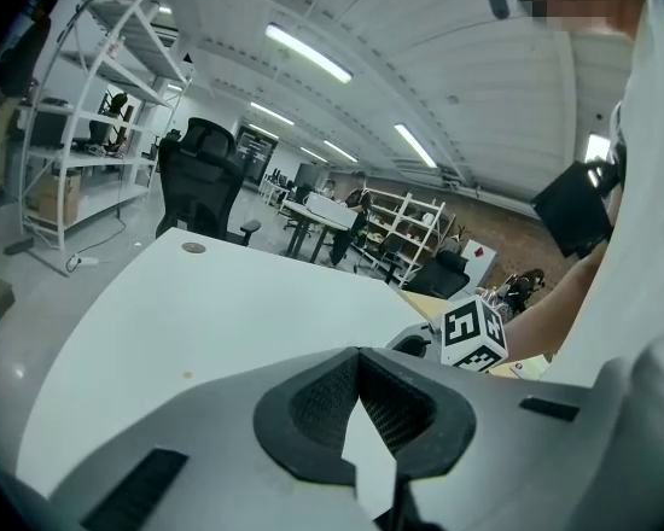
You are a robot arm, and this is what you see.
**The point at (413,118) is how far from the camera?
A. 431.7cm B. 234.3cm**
B.

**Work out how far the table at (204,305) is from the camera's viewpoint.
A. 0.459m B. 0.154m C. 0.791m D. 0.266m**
D.

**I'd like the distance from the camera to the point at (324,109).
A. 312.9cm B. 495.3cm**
A.

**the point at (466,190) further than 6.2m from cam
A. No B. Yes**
A.

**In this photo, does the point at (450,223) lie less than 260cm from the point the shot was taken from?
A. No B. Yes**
A.

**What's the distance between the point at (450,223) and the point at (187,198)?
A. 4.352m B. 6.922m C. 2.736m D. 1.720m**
A.

